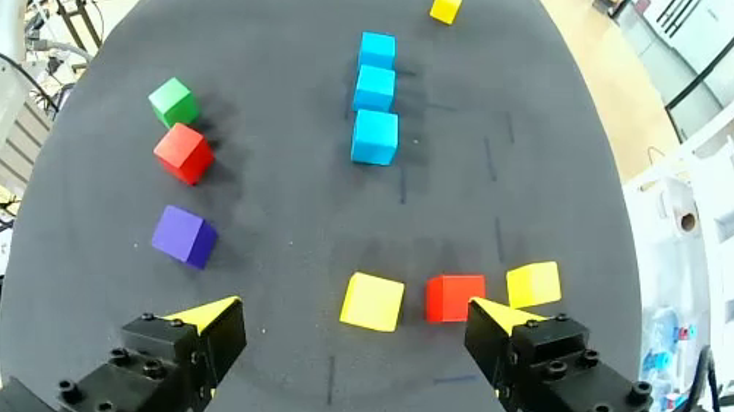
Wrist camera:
Compared with the green cube at (173,101), which side is the yellow cube at (375,298) on in the image, left or right?
=> right
In image coordinates, must the purple cube at (186,237) move up or down to reach the green cube at (173,101)?
=> up
Compared with the yellow cube at (375,298), which side is the purple cube at (186,237) on in the image, left or right?
=> left
With the red cube at (183,149) as the reference, is the yellow cube at (375,298) to its left or right in the image?
=> right
In the robot's view, is the yellow cube at (375,298) wider than 7 cm?
=> no
In the image, is the yellow cube at (375,298) up or down from the green cube at (173,101)?
=> down
